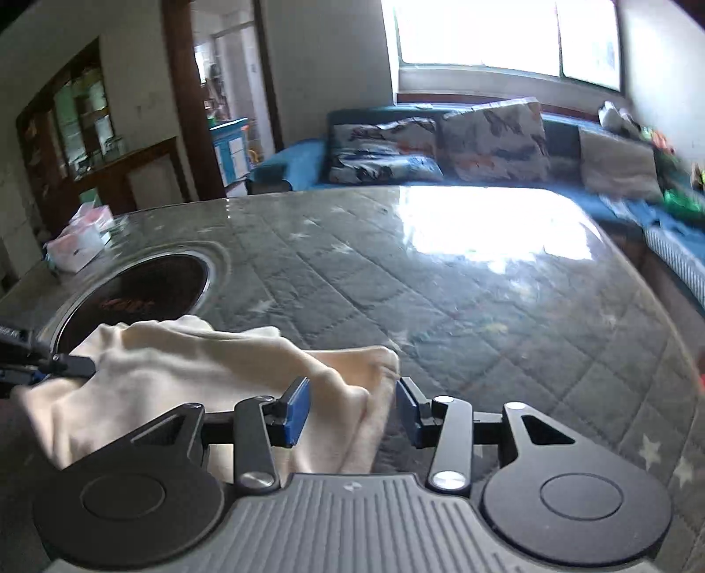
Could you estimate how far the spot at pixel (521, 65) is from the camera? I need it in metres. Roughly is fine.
About 1.83 metres.
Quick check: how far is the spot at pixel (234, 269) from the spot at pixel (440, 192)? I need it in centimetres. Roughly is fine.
About 33 centimetres.
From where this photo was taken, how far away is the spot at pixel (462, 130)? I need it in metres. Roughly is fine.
About 1.54 metres.
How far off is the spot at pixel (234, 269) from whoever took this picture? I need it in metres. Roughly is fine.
About 0.35 metres.
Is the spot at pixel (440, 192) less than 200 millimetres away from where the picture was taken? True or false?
False.
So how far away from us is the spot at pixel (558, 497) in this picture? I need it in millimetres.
About 45 millimetres.
